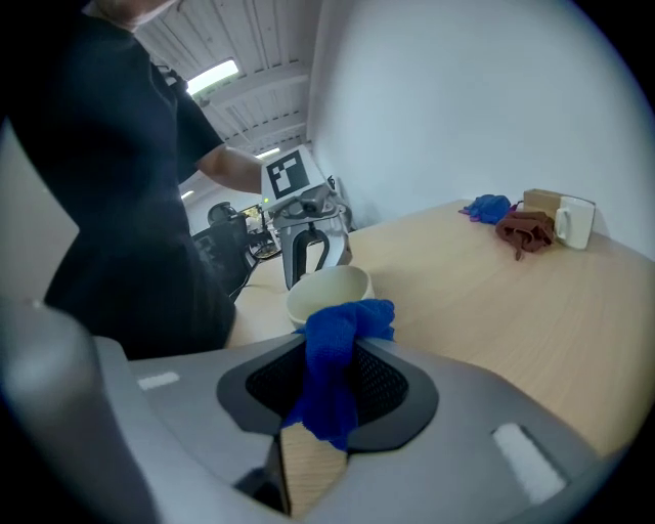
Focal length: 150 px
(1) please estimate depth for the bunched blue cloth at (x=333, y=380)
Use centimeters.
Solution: 8.9
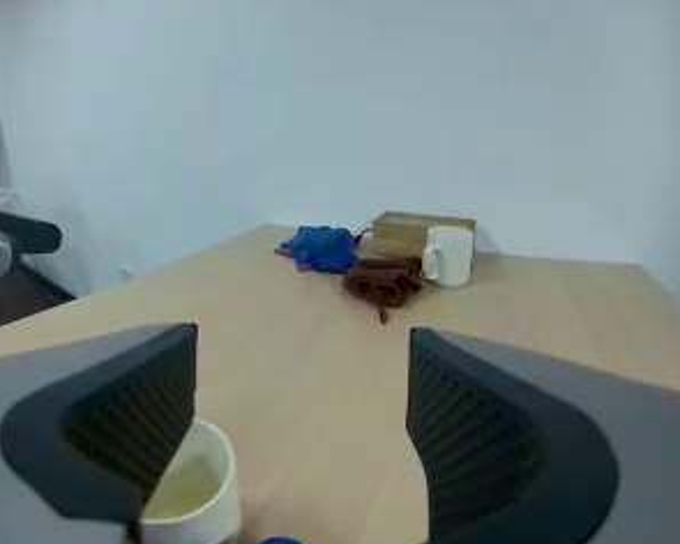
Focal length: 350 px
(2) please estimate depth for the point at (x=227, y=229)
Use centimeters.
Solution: 115.0
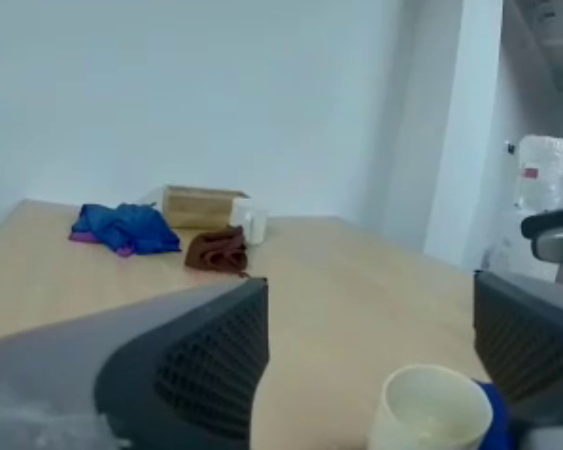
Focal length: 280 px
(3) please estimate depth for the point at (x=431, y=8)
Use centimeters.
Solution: 95.9
